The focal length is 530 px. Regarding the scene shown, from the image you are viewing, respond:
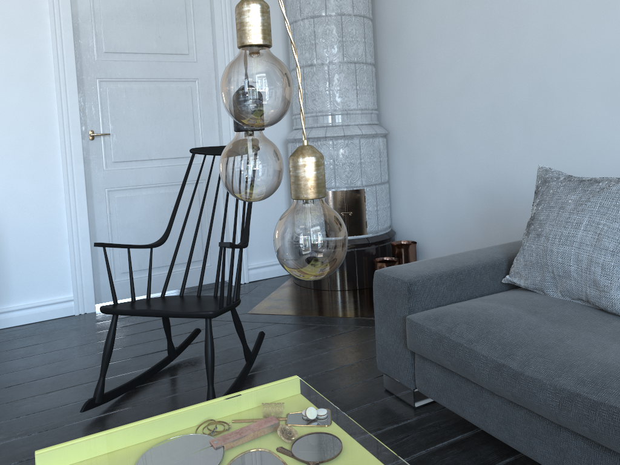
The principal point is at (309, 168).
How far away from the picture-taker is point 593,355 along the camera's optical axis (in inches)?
56.2

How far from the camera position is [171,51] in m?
3.68

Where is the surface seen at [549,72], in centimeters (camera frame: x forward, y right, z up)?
(264, 119, 48)

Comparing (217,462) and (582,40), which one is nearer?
(582,40)

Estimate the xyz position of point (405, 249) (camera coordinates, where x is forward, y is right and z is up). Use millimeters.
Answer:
(3507, 627, -532)

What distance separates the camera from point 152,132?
363 centimetres

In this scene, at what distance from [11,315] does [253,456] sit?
786 cm

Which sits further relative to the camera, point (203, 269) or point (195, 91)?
point (195, 91)

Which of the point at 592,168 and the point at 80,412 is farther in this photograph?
the point at 592,168

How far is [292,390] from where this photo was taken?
10357 millimetres

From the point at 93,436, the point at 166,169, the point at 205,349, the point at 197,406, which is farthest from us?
the point at 197,406

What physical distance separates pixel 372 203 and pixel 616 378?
7.61 ft

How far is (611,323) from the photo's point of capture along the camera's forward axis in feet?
5.40

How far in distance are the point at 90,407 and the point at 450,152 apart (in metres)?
2.35

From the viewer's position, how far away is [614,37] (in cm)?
235

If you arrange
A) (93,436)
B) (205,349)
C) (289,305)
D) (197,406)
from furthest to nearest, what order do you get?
(197,406) > (93,436) > (289,305) > (205,349)

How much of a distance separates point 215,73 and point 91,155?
1.02 m

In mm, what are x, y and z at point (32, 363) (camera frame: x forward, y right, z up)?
(2600, -1351, -949)

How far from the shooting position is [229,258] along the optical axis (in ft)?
12.6

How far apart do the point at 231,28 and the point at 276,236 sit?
3488 mm

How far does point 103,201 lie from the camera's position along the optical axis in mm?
3485

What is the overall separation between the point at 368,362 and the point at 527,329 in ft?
3.02

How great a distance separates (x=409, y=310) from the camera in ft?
6.27
